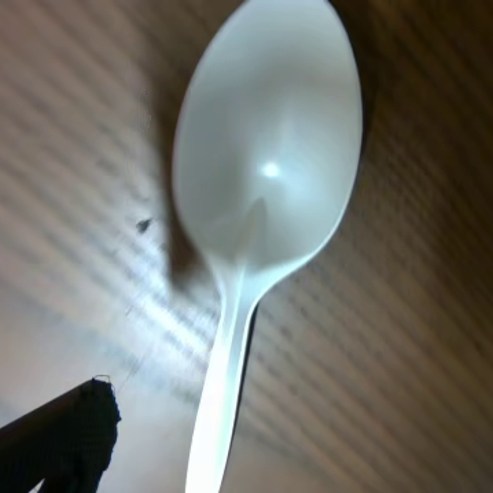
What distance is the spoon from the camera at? 9.5 centimetres
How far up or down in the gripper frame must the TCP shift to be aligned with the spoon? 5.2 centimetres up
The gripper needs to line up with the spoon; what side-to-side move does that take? 0.7 centimetres to the left
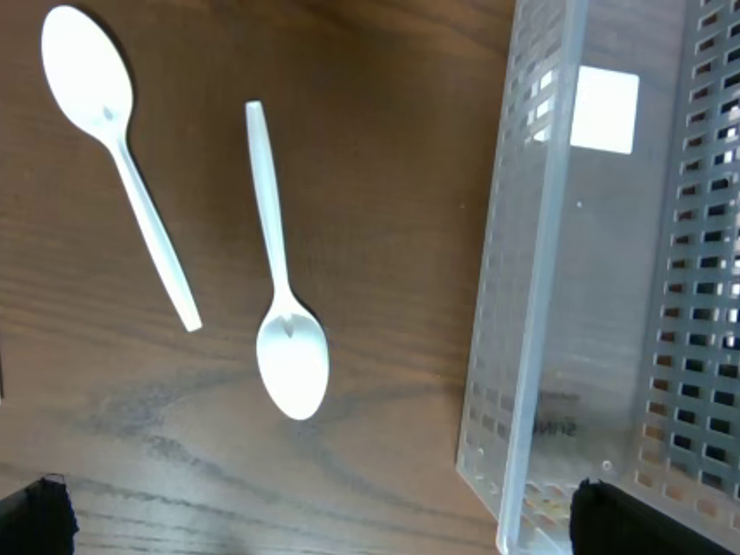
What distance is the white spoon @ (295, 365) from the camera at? 30.1 centimetres
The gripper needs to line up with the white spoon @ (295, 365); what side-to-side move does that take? 1.1 centimetres to the left
